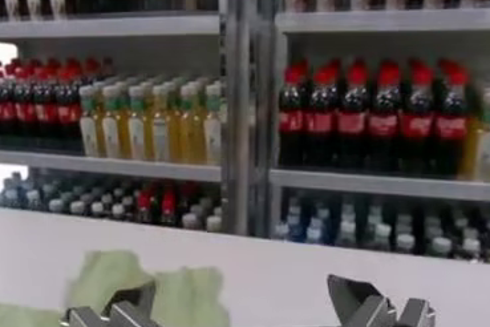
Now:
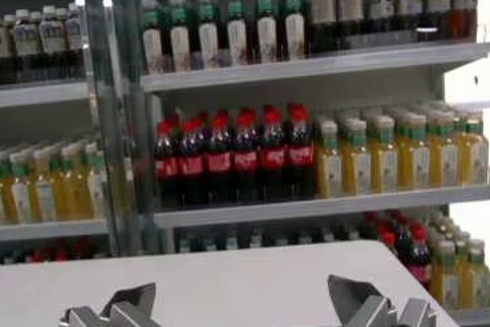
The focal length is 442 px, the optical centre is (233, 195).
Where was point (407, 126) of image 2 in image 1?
out of view
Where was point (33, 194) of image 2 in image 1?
[149, 131]
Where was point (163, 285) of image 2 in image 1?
[297, 290]
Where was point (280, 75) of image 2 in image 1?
[447, 25]
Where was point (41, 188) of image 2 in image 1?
[157, 125]
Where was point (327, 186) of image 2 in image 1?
[476, 168]
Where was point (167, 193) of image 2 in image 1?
[288, 148]
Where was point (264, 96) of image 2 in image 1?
[415, 47]
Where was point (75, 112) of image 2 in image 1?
[198, 47]
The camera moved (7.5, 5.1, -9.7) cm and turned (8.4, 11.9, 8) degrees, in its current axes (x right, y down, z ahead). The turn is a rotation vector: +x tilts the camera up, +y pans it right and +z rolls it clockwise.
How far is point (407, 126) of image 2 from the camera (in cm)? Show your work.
In image 1: out of view, so can't triangulate
Estimated depth ~ 111.6 cm
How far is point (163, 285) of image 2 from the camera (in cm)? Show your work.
In image 1: (297, 290)
Lens distortion: small
With the camera's turn undone = (297, 290) rotated by (-8.4, -11.9, -8) degrees = (223, 355)
Parallax in y = 355 - 285 = 70 px
Pixels from centre = 355 - 195 = 160 px
Depth = (focal length * move down - pixels from centre * move ahead) / parallax = (442 * 5.1 - 160 * (-9.7)) / 70 = (2254.2 - (-1552)) / 70 = 3806.2 / 70 = 54.4 cm
